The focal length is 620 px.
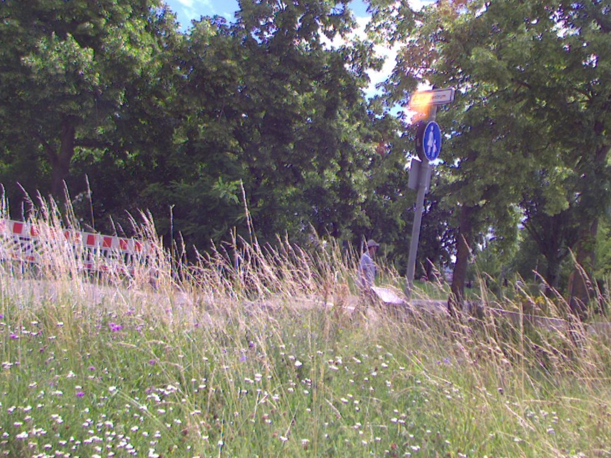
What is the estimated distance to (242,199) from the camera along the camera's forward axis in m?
18.1

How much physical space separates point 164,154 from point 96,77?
9.39 ft

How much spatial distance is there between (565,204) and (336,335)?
37.7ft

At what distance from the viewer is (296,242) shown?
2037 cm

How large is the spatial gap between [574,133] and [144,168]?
14753 millimetres

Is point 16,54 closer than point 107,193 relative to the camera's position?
Yes

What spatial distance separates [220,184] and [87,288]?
500 inches

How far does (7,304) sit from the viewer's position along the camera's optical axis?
5.04 m

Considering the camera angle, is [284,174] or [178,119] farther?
[178,119]

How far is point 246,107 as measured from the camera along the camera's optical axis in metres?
18.1

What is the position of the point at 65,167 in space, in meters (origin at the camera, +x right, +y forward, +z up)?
(-7.15, 18.84, 1.75)

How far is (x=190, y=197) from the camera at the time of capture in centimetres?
1615

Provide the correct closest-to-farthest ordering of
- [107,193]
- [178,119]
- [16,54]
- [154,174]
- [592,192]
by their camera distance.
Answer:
1. [592,192]
2. [16,54]
3. [154,174]
4. [178,119]
5. [107,193]

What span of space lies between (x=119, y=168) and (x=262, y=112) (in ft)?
16.6

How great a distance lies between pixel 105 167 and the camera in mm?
19777

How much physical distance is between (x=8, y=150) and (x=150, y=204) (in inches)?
282

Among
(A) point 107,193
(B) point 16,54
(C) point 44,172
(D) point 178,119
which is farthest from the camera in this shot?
(C) point 44,172

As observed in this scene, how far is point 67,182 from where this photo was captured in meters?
18.6

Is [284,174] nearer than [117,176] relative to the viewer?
Yes

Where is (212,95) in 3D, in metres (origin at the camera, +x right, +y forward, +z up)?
(-2.67, 18.10, 3.72)

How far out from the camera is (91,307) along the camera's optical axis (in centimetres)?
528

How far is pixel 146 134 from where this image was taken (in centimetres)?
1740

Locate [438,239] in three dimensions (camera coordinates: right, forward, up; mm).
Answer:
(10806, 49675, -849)
